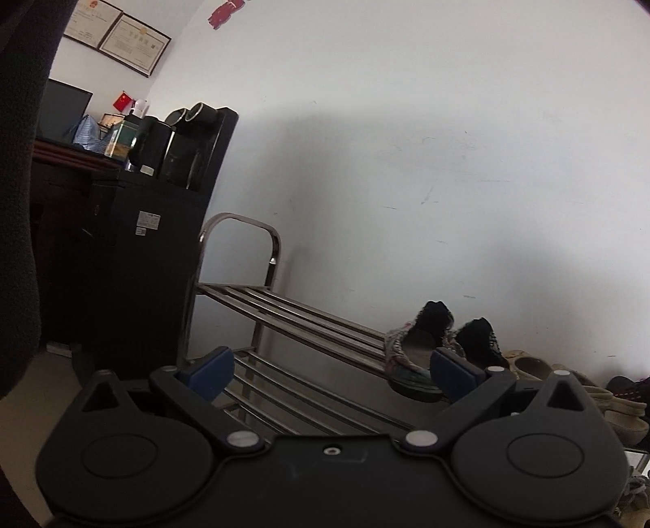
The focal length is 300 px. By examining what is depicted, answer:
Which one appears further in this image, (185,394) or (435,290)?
(435,290)

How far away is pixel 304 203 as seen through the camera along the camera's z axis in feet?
2.263

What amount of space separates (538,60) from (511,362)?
0.672 m

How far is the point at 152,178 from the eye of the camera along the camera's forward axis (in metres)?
0.690

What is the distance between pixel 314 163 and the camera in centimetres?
68.6

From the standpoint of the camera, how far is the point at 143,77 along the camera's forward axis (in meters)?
1.259

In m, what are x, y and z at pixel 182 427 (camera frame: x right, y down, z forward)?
(-0.036, 0.035, 0.061)

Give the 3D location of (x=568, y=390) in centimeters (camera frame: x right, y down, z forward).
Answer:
(7.8, 3.6, 7.3)

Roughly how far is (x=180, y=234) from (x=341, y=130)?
0.539m

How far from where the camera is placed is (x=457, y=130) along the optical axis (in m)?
0.535

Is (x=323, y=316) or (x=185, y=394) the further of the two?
(x=323, y=316)

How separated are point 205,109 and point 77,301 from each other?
0.719m

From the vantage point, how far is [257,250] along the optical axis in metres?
0.744

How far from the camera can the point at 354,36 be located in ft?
2.194

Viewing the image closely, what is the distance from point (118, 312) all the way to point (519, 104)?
3.658 feet

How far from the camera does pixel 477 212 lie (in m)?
0.513

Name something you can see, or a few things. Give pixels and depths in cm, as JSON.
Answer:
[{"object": "black cabinet", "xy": [122, 260], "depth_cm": 67.5}]

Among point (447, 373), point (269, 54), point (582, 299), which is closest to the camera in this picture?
point (447, 373)
